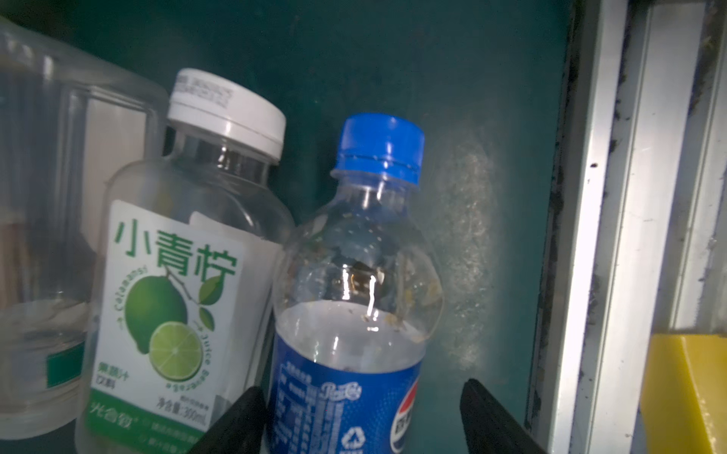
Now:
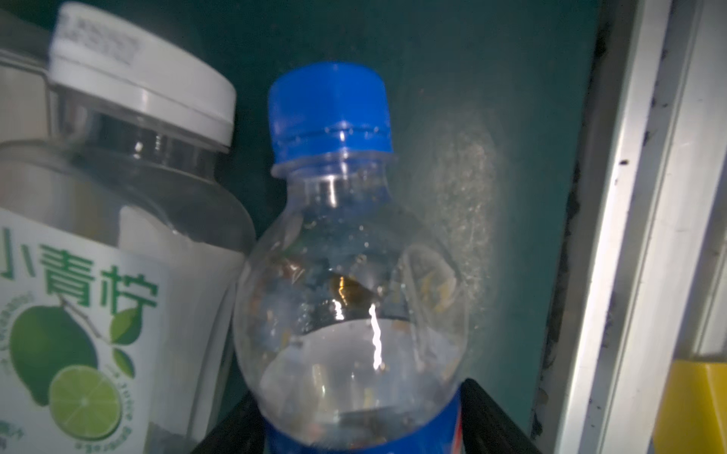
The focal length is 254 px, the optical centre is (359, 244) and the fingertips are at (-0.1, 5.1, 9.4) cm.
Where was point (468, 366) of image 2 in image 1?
[469, 340]
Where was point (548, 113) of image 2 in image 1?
[530, 127]
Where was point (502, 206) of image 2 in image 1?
[495, 203]
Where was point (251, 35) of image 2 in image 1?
[294, 77]
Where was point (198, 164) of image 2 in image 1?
[258, 174]
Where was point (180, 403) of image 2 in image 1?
[243, 354]
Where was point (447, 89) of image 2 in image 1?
[446, 111]
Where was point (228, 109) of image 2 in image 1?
[281, 133]
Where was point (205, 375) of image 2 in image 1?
[258, 337]
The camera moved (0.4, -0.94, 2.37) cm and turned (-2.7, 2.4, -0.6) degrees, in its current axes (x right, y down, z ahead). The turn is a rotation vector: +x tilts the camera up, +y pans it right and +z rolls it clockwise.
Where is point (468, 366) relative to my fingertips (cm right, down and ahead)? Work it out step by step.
Match in image 1: (469, 340)
Lens distortion: small
Without the rotation = (469, 340) rotated by (2.7, -2.4, 0.6) degrees = (454, 326)
Parallax in y = 326 − 366 = -40 px
Pixels from centre = 326 − 244 = 82 px
Depth = (focal length × move down − pixels from centre × move ahead) ÷ parallax = (254 × (-0.94) − 82 × 2.37) ÷ (-40) = (-238.76 − 194.34) ÷ (-40) = -433.1 ÷ (-40) = 10.8 cm
Right of the camera ≈ 4.6 cm
Down from the camera ≈ 4.8 cm
Offset = (right, down, depth) − fingertips = (4.6, 4.8, 10.8) − (-0.1, 5.1, 9.4) = (4.7, -0.3, 1.4) cm
Between the fingers? maybe
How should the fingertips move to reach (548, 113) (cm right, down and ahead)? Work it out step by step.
Match in image 1: (530, 127)
Lens distortion: small
Without the rotation = (530, 127) rotated by (2.7, -2.4, 0.6) degrees = (520, 117)
Parallax in x = 520 − 548 = -28 px
Pixels from centre = 520 − 359 = 161 px
Depth = (focal length × move right − pixels from centre × move ahead) ÷ parallax = (254 × 0.4 − 161 × 2.37) ÷ (-28) = (101.6 − 381.57) ÷ (-28) = -279.97 ÷ (-28) = 10.0 cm
Right of the camera ≈ 7.5 cm
Down from the camera ≈ -4.9 cm
Offset = (right, down, depth) − fingertips = (7.5, -4.9, 10.0) − (-0.1, 5.1, 9.4) = (7.6, -10.0, 0.6) cm
Between the fingers? no
